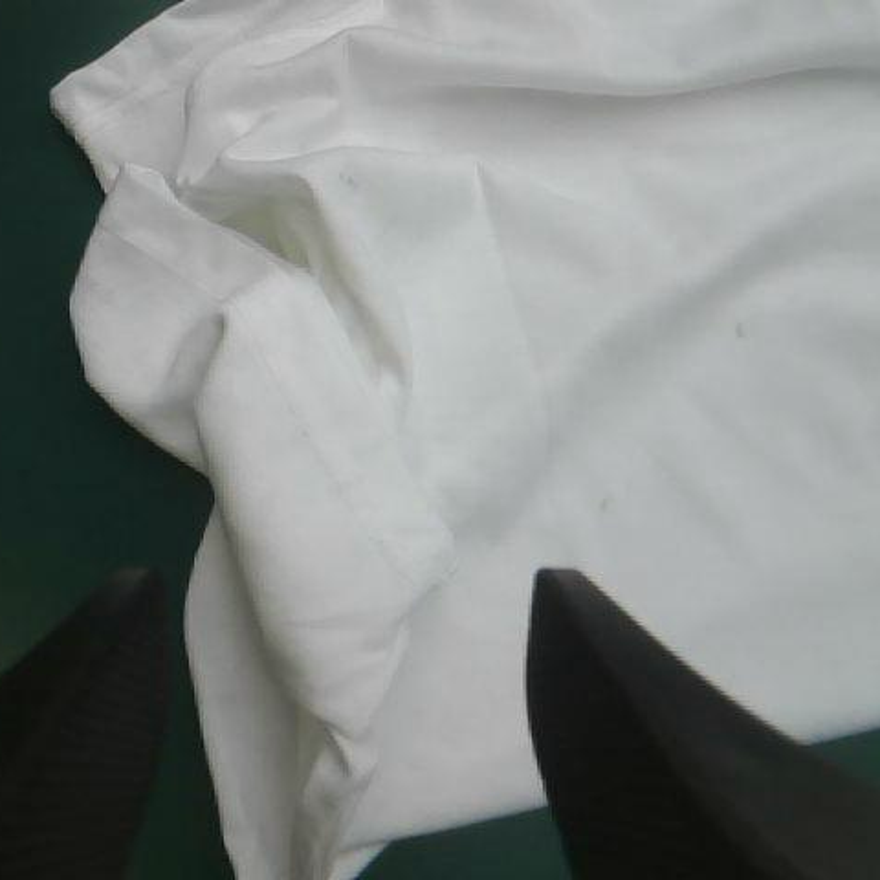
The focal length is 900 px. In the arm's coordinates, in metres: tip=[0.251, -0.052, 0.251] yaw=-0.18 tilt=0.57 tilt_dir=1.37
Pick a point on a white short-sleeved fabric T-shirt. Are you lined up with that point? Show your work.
White short-sleeved fabric T-shirt: pixel (490, 292)
Spot straight below the gripper: (349, 606)
Offset right in the image ~ 0.052 m
Offset up in the image ~ 0.104 m
Image right, in the arm's axes = (cos(yaw), sin(yaw)) = (cos(-0.18), sin(-0.18)) = (0.984, -0.179)
Image up, in the arm's axes = (-sin(yaw), cos(yaw)) = (0.179, 0.984)
Move = offset right * image right + offset up * image up = 0.052 * (0.984, -0.179) + 0.104 * (0.179, 0.984) = (0.070, 0.093) m
Target = tip + move = (0.251, -0.052) + (0.070, 0.093) = (0.321, 0.041) m
Length of the move = sqrt(0.070**2 + 0.093**2) = 0.116 m
Lined up (within 0.02 m)? 0.116 >= 0.02, so no
